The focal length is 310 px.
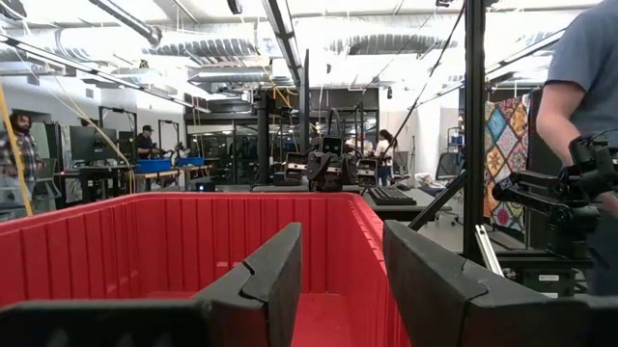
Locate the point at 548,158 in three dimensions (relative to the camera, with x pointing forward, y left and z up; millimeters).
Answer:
(3090, -2368, 183)

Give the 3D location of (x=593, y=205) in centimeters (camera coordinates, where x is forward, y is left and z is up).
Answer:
(73.2, -66.6, -6.8)

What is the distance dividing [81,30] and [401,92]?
5.489 m

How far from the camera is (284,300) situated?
7.6 cm

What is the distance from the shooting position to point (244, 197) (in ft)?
2.036

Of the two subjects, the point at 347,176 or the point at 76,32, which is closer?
the point at 347,176

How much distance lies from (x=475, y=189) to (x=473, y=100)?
0.211 meters

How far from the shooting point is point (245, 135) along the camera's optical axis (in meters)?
6.529

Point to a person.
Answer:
[579, 106]

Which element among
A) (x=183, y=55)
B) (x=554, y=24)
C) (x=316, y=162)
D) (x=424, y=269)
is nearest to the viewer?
(x=424, y=269)

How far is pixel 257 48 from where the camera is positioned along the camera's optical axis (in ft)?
16.915

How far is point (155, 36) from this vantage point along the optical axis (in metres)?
4.961

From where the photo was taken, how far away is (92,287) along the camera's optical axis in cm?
45.0

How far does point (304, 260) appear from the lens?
2.026 feet

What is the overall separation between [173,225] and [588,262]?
3.154 ft

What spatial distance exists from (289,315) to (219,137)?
6.833m

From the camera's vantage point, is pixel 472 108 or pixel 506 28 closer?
pixel 472 108

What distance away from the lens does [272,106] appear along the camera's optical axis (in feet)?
4.595
